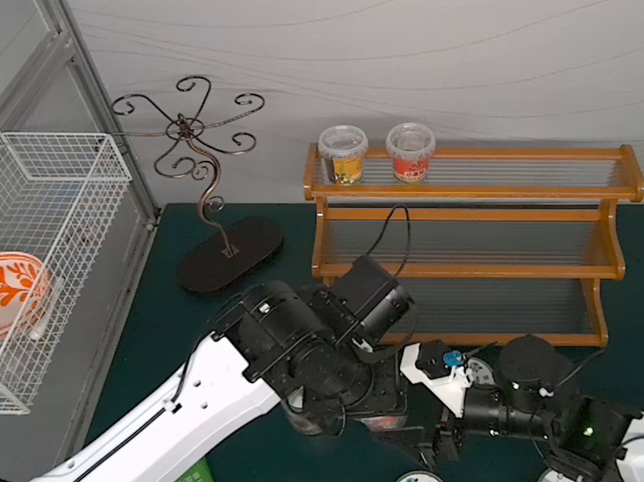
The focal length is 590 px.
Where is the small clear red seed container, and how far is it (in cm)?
(411, 145), 83.5 cm
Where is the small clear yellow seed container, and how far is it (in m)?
(342, 147), 0.824 m
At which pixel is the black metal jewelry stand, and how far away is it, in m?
(207, 268), 1.130 m
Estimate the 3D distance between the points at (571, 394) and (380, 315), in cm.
21.5
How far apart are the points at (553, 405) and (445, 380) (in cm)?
10.9
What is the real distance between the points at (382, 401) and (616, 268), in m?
0.502
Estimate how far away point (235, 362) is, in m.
0.441
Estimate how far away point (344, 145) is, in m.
0.825
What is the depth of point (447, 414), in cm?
64.0
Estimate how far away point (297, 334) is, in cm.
44.2
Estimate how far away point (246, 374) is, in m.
0.434
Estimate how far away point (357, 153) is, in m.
0.819
